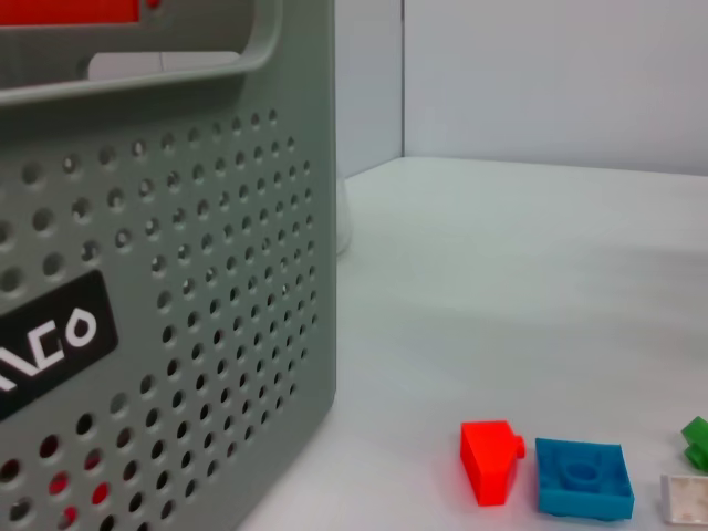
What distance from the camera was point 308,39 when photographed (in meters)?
0.231

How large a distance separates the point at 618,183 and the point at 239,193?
572mm

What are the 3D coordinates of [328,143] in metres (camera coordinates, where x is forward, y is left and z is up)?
(0.257, 0.007, 0.048)

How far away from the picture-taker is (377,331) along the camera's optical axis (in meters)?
0.389

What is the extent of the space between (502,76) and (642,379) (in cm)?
52.9

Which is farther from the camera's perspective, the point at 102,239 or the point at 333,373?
the point at 333,373

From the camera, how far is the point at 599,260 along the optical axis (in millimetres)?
485

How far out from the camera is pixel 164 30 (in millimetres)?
325

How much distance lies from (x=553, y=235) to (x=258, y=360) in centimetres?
37.3

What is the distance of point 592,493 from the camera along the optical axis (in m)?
0.236

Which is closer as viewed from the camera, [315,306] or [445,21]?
[315,306]

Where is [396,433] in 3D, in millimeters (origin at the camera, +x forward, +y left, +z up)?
(295, -22, -71)

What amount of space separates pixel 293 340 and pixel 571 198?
1.513 ft

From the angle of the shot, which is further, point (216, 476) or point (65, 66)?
point (65, 66)

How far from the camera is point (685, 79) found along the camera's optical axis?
2.310 feet

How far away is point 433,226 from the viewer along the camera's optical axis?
0.576 m

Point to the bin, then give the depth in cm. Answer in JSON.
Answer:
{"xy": [167, 278], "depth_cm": 18.3}

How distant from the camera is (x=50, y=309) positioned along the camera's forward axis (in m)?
0.150
